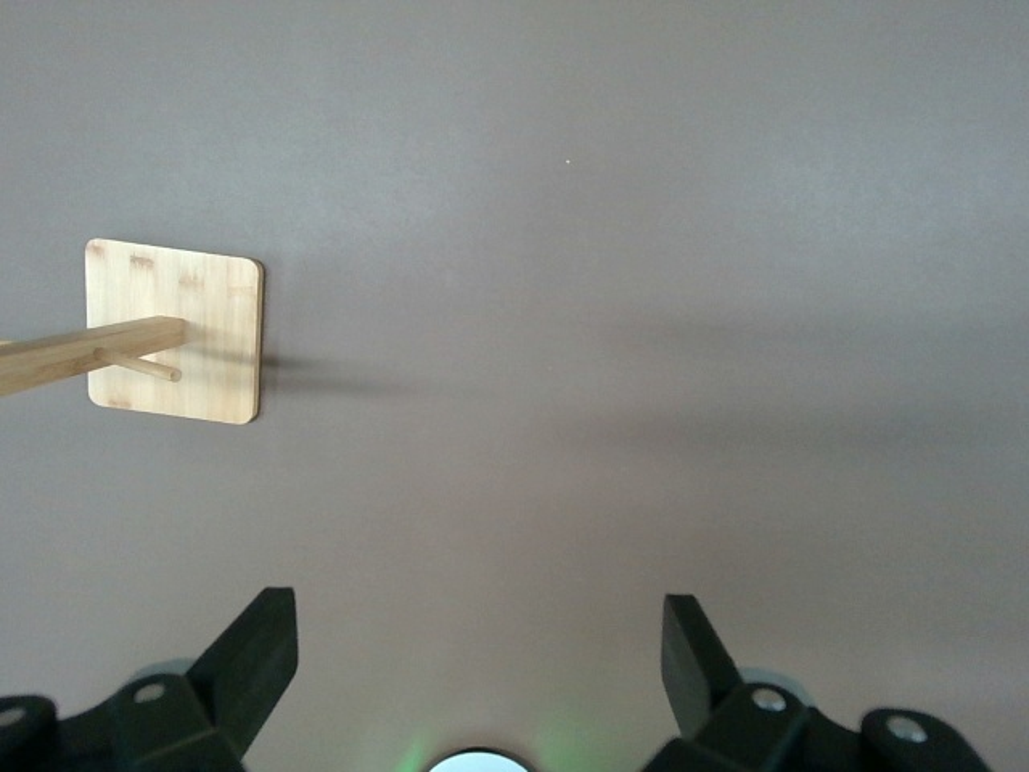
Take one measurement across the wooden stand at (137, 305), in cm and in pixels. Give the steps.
True span ~ 15.8 cm
Edge pixels: (125, 408), (145, 247)
Span in the image = sqrt((145 - 125)**2 + (408 - 247)**2) = 162 px
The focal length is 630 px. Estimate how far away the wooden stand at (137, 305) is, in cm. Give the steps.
Distance = focal length * true span / span in the image = 630 * 15.8 / 162 = 61.4 cm
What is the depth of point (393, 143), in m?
0.561
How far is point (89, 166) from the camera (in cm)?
56.5
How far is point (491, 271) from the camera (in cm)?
58.5
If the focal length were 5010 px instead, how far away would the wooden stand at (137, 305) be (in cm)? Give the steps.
Distance = focal length * true span / span in the image = 5010 * 15.8 / 162 = 488.6 cm
